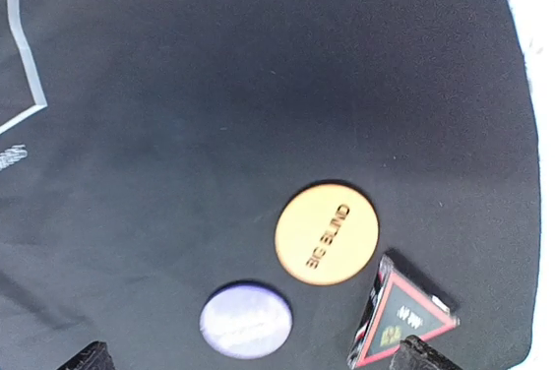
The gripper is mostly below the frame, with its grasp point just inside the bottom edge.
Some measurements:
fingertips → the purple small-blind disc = 74 millimetres
